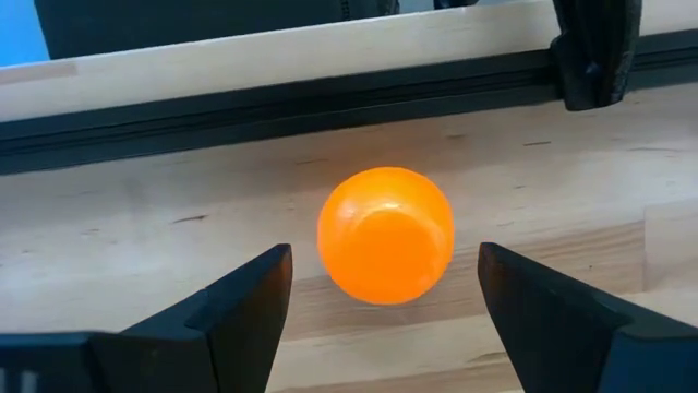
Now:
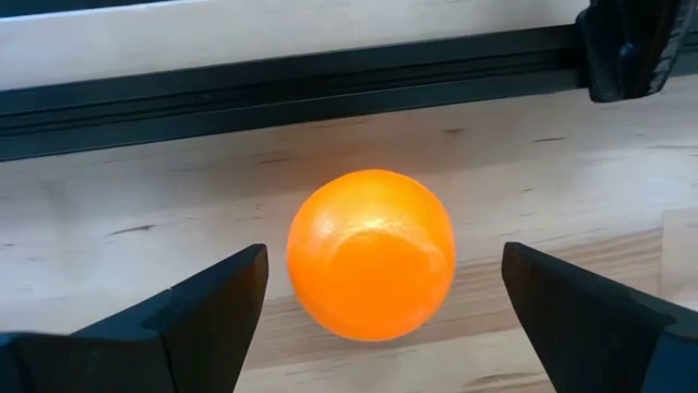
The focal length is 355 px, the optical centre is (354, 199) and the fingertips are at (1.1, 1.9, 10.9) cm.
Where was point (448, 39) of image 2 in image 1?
[447, 63]
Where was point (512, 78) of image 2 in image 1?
[500, 92]
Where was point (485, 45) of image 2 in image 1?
[477, 66]
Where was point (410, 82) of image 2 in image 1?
[417, 97]
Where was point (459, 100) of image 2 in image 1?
[459, 111]
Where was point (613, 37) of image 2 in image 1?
[581, 58]
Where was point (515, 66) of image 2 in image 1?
[502, 82]
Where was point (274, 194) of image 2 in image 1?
[305, 189]
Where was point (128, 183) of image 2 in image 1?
[187, 181]
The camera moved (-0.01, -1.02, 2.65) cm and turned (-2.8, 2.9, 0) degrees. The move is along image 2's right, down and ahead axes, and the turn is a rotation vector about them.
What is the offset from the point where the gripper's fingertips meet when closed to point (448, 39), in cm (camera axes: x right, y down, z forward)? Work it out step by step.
Same point in image 1: (447, 63)
Lens distortion: small
Corrected for the turn = (447, 63) rotated by (2.8, -2.9, 0) degrees = (430, 44)
Shift in x = 430 - 448 = -18 px
Pixels from centre = 430 - 354 = 76 px
Depth = (focal length * move right - pixels from centre * move ahead) / shift = (355 * (-0.01) - 76 * 2.65) / (-18) = (-3.55 - 201.4) / (-18) = -204.95 / (-18) = 11.4 cm
Right of the camera = (x - centre x) * depth / focal length = (448 - 354) * 11.4 / 355 = 3.0 cm
Down from the camera = (y - centre y) * depth / focal length = (39 - 199) * 11.4 / 355 = -5.1 cm
Offset = (right, down, depth) - fingertips = (3.0, -5.1, 11.4) - (1.1, 1.9, 10.9) = (1.9, -7.0, 0.5) cm
Between the fingers? no
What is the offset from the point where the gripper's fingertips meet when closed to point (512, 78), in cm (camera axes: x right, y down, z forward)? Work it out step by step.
Same point in image 1: (500, 92)
Lens distortion: small
Corrected for the turn = (500, 92) rotated by (2.8, -2.9, 0) degrees = (482, 75)
Shift in x = 482 - 512 = -30 px
Pixels from centre = 482 - 354 = 128 px
Depth = (focal length * move right - pixels from centre * move ahead) / shift = (355 * (-0.01) - 128 * 2.65) / (-30) = (-3.55 - 339.2) / (-30) = -342.75 / (-30) = 11.4 cm
Right of the camera = (x - centre x) * depth / focal length = (512 - 354) * 11.4 / 355 = 5.1 cm
Down from the camera = (y - centre y) * depth / focal length = (78 - 199) * 11.4 / 355 = -3.9 cm
Offset = (right, down, depth) - fingertips = (5.1, -3.9, 11.4) - (1.1, 1.9, 10.9) = (4.0, -5.8, 0.5) cm
Between the fingers? no
